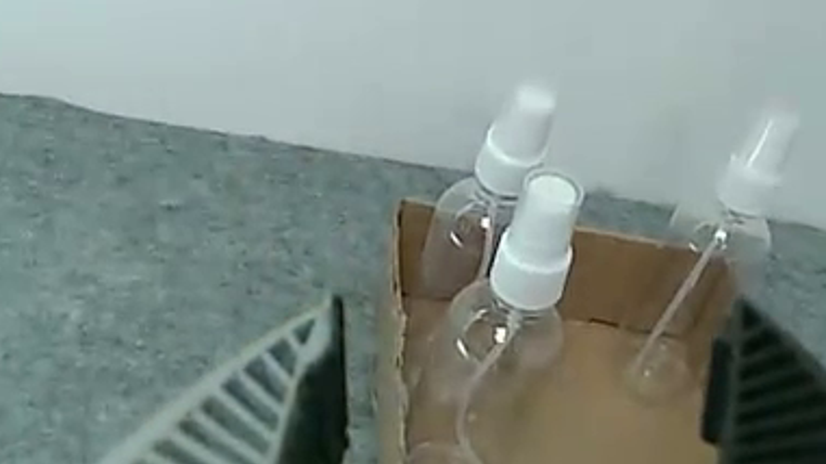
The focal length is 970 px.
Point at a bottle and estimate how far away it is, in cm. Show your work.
Position in the image: (499, 339)
Edges: (447, 311), (552, 364)
Size in the image = sqrt((552 - 447)^2 + (364 - 311)^2) = 118 px
True size ≈ 3.8 cm
Depth = focal length * true size / size in the image = 970 * 3.8 / 118 = 31.2 cm
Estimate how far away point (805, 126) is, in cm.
56.1
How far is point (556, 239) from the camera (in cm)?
29.0
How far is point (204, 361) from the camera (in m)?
0.394
